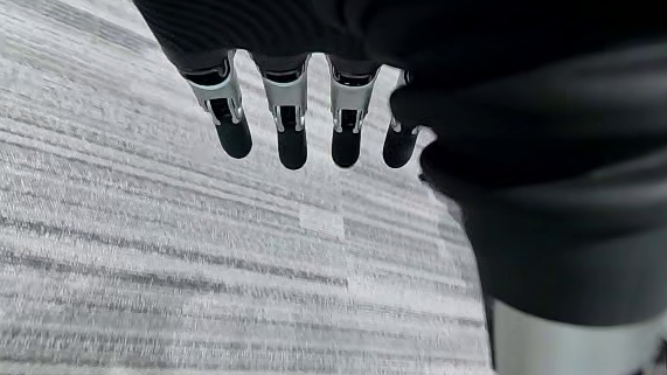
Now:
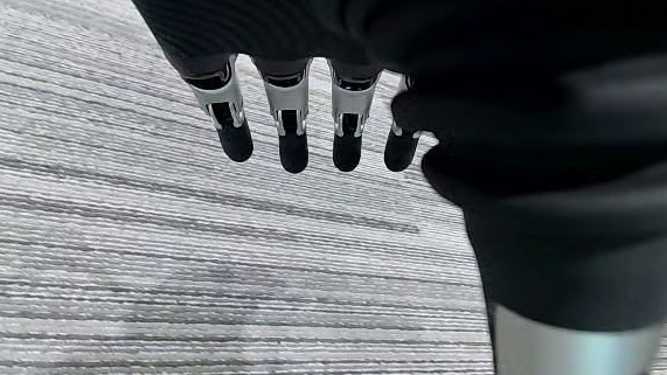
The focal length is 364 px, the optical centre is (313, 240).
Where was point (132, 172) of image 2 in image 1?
[104, 228]
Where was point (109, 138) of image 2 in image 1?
[85, 195]
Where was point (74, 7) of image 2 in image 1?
[60, 56]
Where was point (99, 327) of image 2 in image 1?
[67, 370]
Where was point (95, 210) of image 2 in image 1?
[69, 265]
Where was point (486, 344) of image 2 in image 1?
out of view
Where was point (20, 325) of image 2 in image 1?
[2, 368]
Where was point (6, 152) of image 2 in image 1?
out of view
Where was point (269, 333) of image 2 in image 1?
out of view
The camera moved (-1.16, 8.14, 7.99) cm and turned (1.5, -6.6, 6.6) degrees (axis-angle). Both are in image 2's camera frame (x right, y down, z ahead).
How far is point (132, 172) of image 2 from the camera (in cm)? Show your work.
Same point in image 1: (104, 228)
Lens distortion: small
Without the rotation = (104, 228) rotated by (-1.5, 6.6, -6.6) degrees = (157, 258)
Parallax in y = 258 - 172 = 86 px
Pixels from centre = 258 - 240 = 18 px
Depth = (focal length * move down - pixels from centre * move ahead) / parallax = (364 * 8.14 - 18 * 7.99) / 86 = (2962.96 - 143.82) / 86 = 2819.14 / 86 = 32.8 cm
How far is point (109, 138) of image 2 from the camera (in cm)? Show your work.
Same point in image 1: (85, 195)
Lens distortion: small
Without the rotation = (85, 195) rotated by (-1.5, 6.6, -6.6) degrees = (137, 230)
Parallax in y = 230 - 138 = 92 px
Pixels from centre = 230 - 240 = -10 px
Depth = (focal length * move down - pixels from centre * move ahead) / parallax = (364 * 8.14 - (-10) * 7.99) / 92 = (2962.96 - (-79.9)) / 92 = 3042.86 / 92 = 33.1 cm
